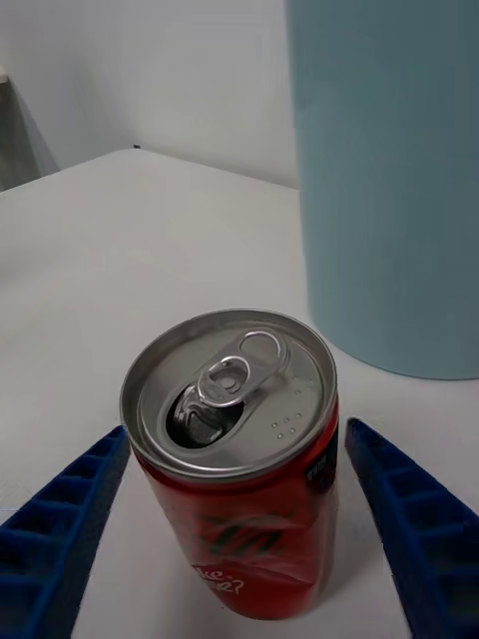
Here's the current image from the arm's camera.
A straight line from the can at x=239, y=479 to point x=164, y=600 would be 0.107 metres long.
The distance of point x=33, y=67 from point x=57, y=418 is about 1.031 metres.
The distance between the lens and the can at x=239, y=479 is 0.078 metres.
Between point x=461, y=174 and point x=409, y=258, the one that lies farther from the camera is point x=409, y=258.
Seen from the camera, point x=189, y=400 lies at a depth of 0.094 metres.
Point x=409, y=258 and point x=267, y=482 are 0.128 metres apart.
